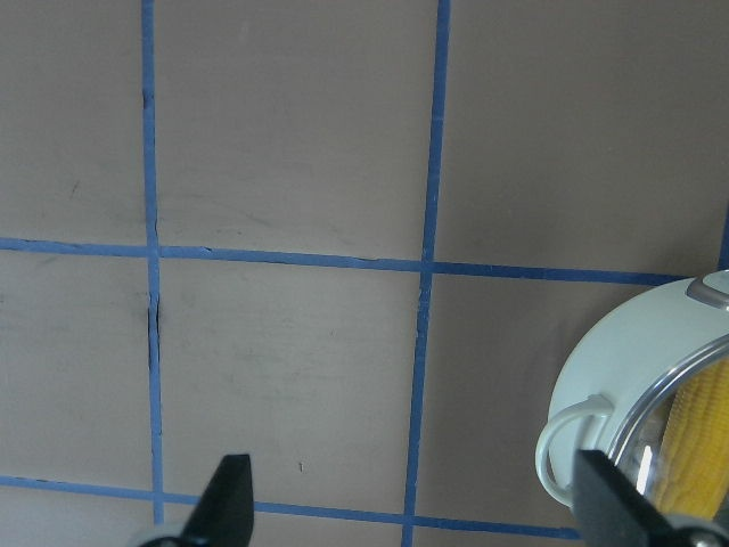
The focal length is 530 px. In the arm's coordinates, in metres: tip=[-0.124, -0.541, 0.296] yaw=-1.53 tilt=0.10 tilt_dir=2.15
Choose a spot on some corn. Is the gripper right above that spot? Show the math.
Corn: pixel (691, 481)
Spot straight below the gripper: (411, 288)
Gap right in the picture ≈ 0.194 m
Gap up in the picture ≈ -0.119 m
Picture right, in the arm's axes = (cos(yaw), sin(yaw)) = (cos(-1.53), sin(-1.53)) = (0.041, -0.999)
Picture up, in the arm's axes = (-sin(yaw), cos(yaw)) = (0.999, 0.041)
Move = gap right × picture right + gap up × picture up = 0.194 × (0.041, -0.999) + (-0.119) × (0.999, 0.041) = (-0.111, -0.199) m
New position = tip + move = (-0.124, -0.541) + (-0.111, -0.199) = (-0.235, -0.740) m
Distance to move = √((-0.111)² + (-0.199)²) = 0.228 m
Lined up (within 0.02 m)? 0.228 ≥ 0.02, so no
